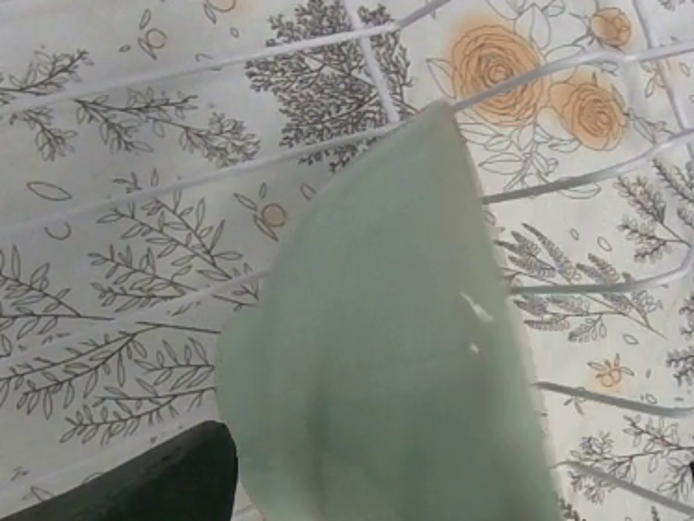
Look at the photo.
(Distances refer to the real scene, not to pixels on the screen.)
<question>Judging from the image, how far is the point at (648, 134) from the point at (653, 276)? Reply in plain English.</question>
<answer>Around 2.3 inches, point to point.</answer>
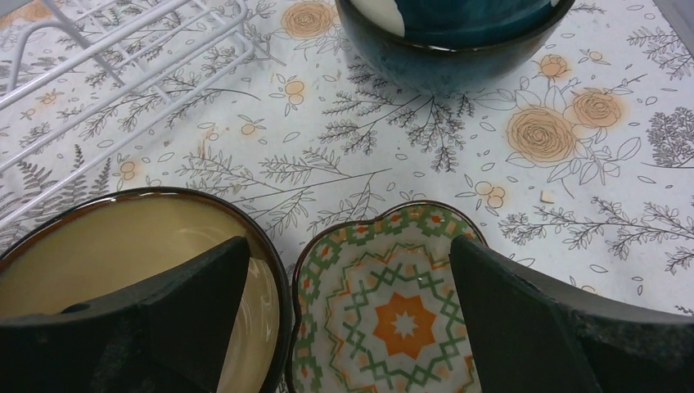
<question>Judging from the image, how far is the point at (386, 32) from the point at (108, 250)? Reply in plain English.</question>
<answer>Around 6.2 inches, point to point.</answer>
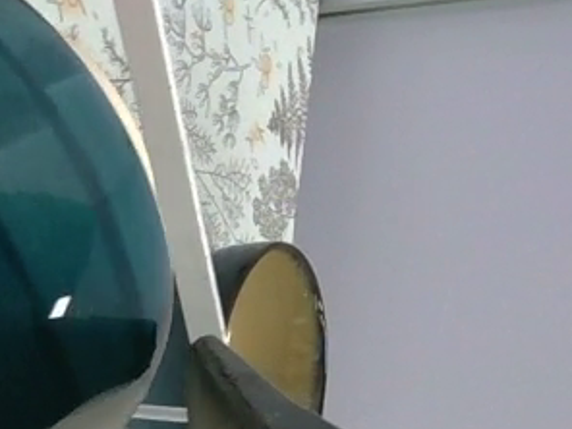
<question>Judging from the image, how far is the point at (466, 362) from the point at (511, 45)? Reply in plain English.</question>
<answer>Around 8.2 inches, point to point.</answer>
